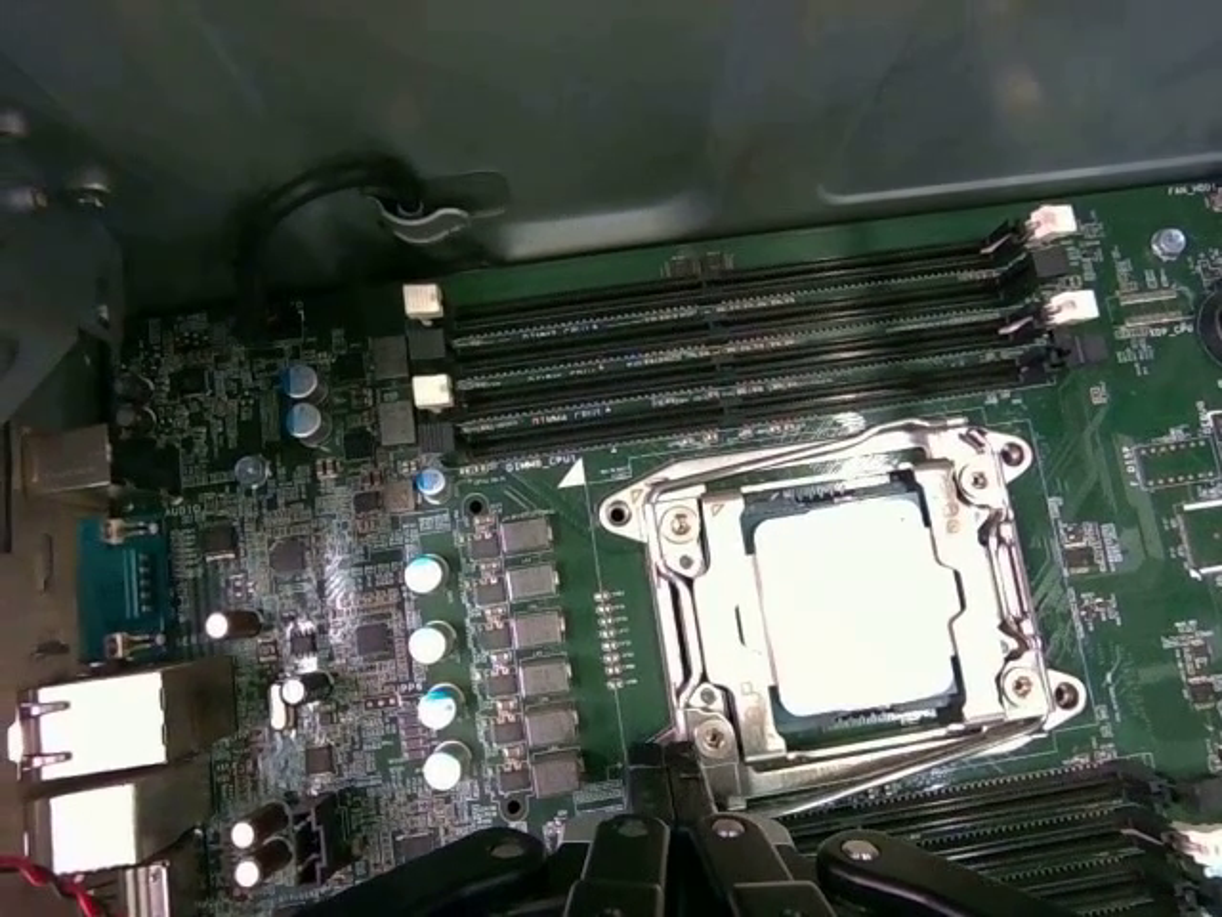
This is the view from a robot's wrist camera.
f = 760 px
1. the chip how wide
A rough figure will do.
My estimate is 44 millimeters.
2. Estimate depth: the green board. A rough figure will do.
The depth is 169 millimeters.
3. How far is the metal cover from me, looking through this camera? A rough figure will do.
That's 165 millimeters.
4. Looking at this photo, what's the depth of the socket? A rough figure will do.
It's about 172 millimeters away.
